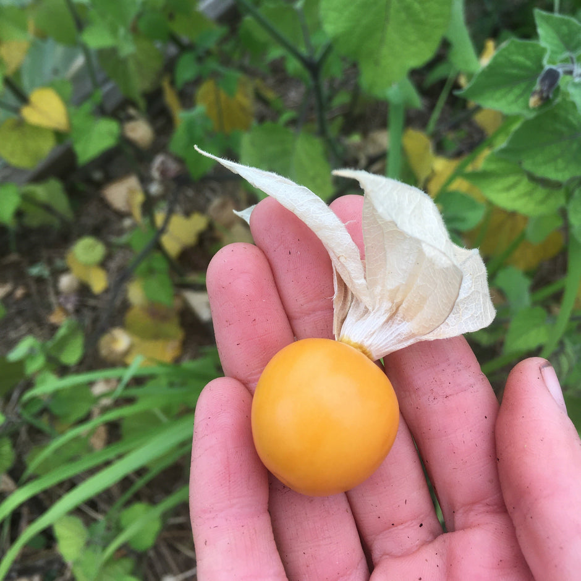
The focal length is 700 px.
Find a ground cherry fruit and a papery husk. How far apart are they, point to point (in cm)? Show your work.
Ground cherry fruit: at (323, 416), depth ~ 11.4 cm
Papery husk: at (392, 264), depth ~ 12.4 cm
Difference across the image ~ 2.8 cm
Depth difference = 12.4 - 11.4 = 1.0 cm
Straight-line distance = sqrt(difference across the image**2 + depth difference**2) = sqrt(2.8**2 + 1.0**2) = 3.0 cm
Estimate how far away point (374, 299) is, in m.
0.13
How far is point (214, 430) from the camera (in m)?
0.13
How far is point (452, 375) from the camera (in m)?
0.13
